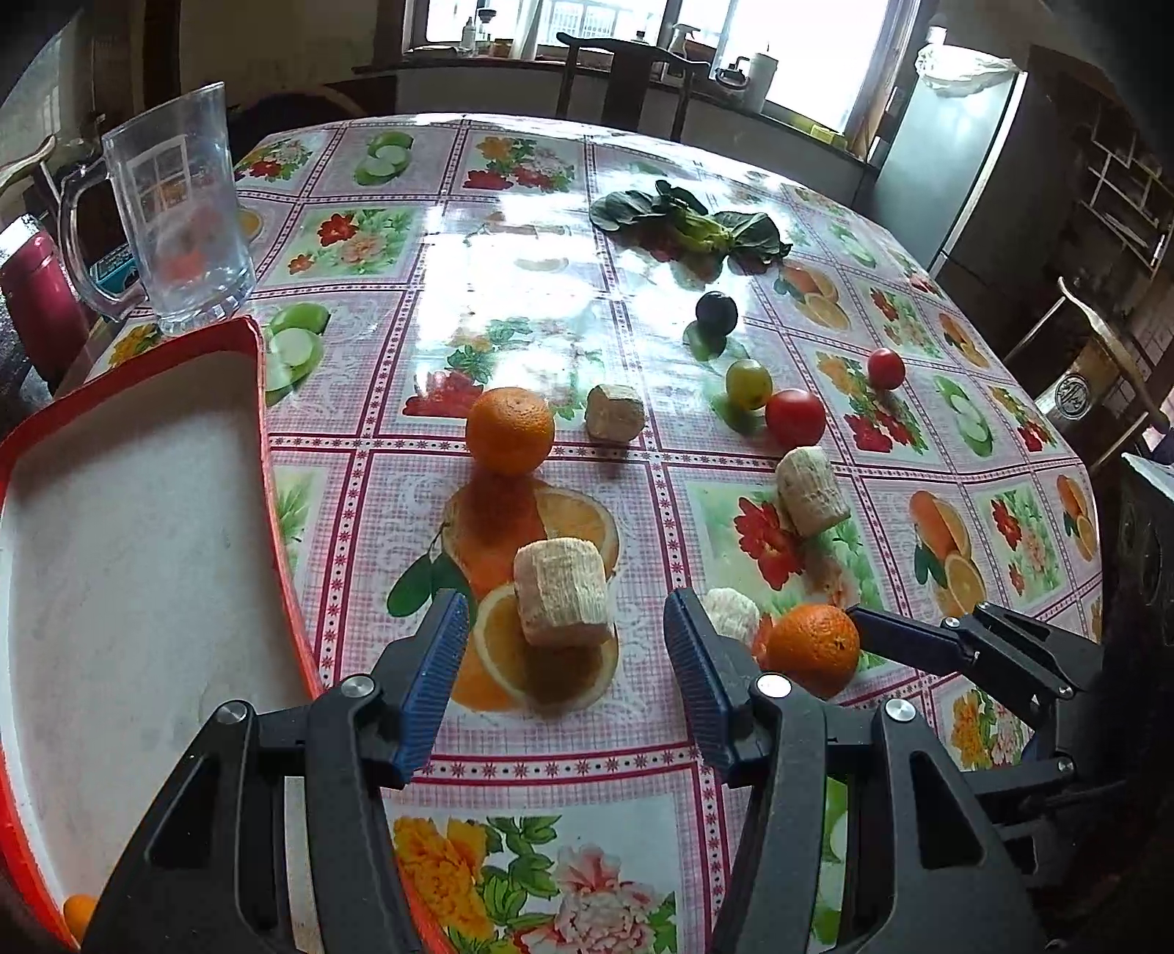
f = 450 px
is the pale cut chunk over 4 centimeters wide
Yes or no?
No

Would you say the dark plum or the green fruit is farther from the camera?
The dark plum

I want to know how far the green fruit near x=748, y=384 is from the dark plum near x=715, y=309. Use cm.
Approximately 6.6 centimeters

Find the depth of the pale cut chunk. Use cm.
Approximately 12.7 centimeters

